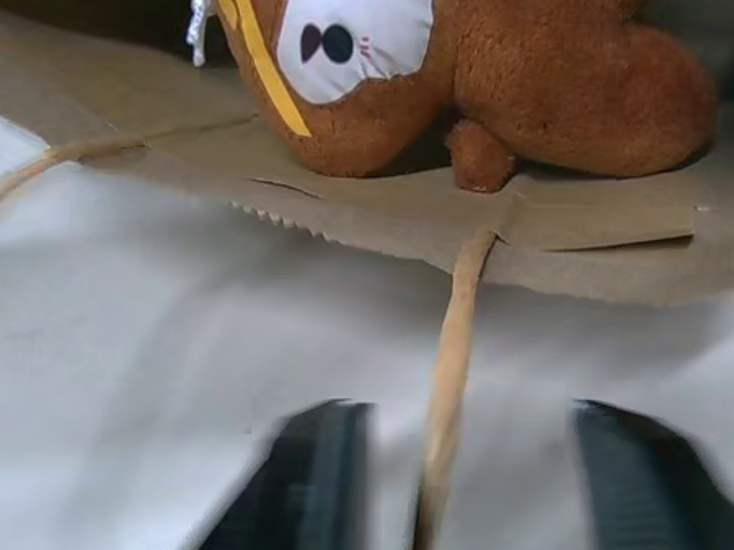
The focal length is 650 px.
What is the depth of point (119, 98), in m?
0.152
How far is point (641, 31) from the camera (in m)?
0.133
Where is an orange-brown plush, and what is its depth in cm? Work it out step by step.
Position in the image: (535, 57)
Endpoints: (245, 77), (710, 77)
Apparent size = 710 - 245 = 465 px
Physical size: about 10.1 cm
Distance = focal length * physical size / apparent size = 650 * 10.1 / 465 = 14.1 cm
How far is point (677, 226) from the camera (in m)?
0.123
